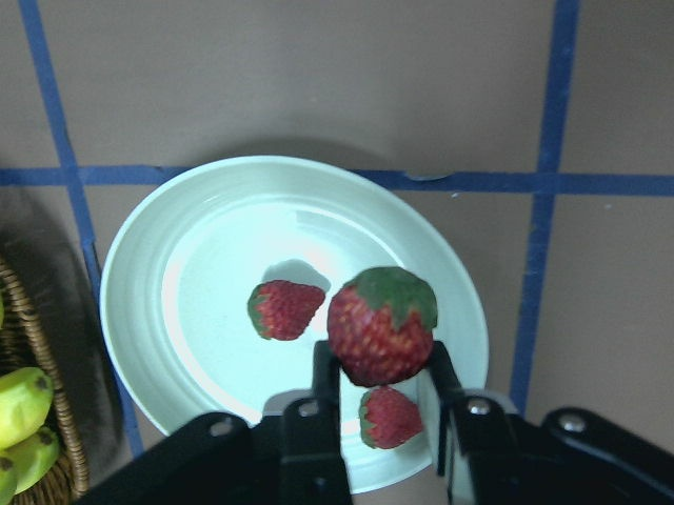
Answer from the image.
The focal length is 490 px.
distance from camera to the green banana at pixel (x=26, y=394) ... 23.3 centimetres
